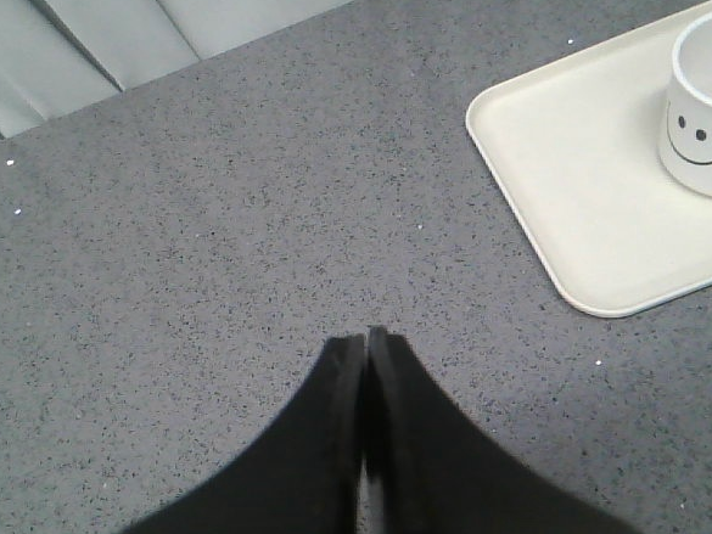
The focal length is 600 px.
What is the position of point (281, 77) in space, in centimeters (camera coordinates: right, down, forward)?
(-7.3, -18.7, 58.1)

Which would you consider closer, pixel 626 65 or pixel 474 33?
pixel 626 65

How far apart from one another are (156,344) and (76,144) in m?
0.272

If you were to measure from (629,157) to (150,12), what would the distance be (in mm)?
454

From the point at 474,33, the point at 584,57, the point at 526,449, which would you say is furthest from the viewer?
the point at 474,33

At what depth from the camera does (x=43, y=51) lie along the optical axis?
579mm

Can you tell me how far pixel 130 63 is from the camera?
0.612m

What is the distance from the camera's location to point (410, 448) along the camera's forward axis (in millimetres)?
79

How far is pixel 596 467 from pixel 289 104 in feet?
1.303

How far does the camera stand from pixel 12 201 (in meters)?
0.592

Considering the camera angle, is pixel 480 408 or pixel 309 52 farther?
pixel 309 52

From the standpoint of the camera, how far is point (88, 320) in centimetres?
49.0

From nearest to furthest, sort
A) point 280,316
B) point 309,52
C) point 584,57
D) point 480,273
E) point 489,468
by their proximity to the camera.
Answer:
point 489,468
point 480,273
point 280,316
point 584,57
point 309,52

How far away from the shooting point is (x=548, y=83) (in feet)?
1.580

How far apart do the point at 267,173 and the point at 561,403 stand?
0.998 feet

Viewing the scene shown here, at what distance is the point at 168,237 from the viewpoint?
0.513 meters

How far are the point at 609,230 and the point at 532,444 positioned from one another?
0.154 m

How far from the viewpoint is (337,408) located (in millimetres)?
91

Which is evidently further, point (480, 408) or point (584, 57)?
point (584, 57)

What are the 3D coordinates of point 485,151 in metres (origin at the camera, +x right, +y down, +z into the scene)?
(0.099, -0.089, 0.455)

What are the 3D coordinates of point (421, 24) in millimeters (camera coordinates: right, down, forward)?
(63, -233, 566)

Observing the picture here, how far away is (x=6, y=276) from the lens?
54.2 centimetres

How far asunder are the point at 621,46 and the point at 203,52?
40.9 cm
